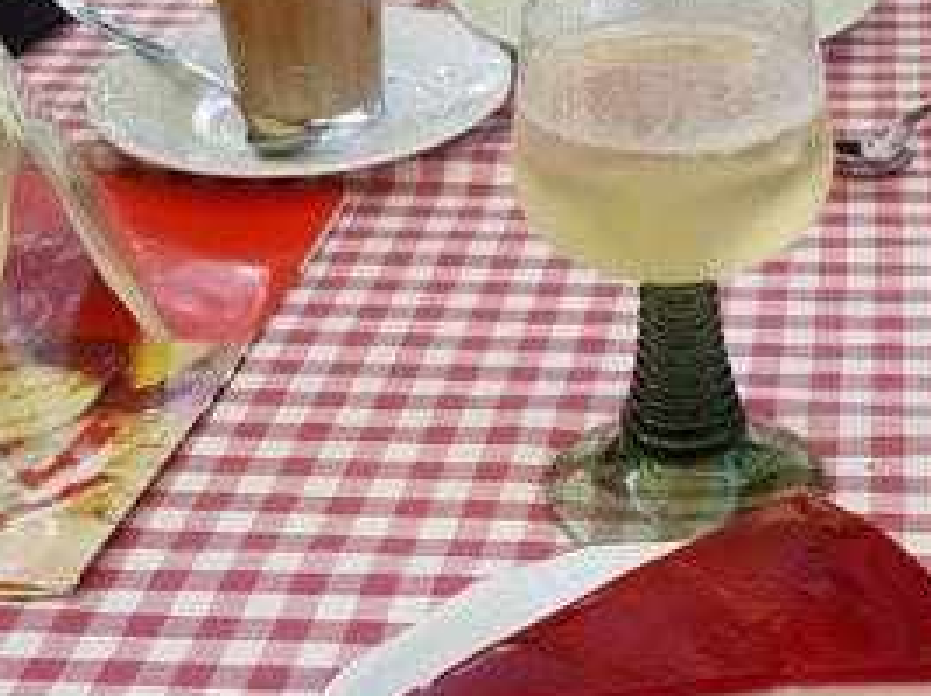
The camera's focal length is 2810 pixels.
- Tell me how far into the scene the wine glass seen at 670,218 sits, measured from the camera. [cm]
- 68.1 cm
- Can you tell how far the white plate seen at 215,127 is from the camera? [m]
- 0.925 m
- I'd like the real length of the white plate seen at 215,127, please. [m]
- 0.140 m
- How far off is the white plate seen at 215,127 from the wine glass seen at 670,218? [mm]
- 292 mm
